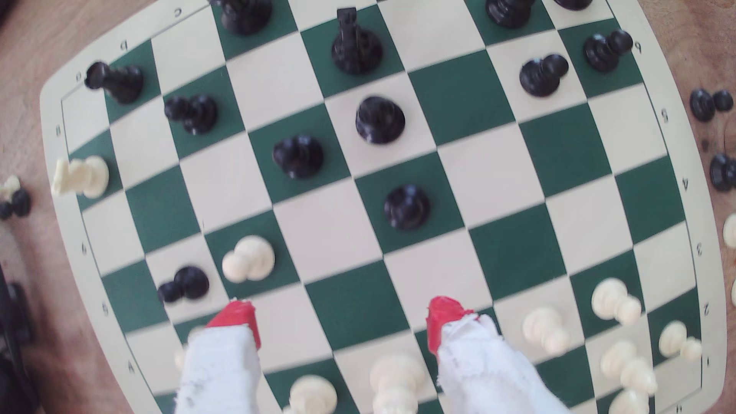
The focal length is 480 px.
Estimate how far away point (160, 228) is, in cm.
20.3
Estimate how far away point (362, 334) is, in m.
0.203
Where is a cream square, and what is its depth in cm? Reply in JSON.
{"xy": [369, 157], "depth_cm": 19.7}
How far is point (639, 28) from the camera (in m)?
0.186
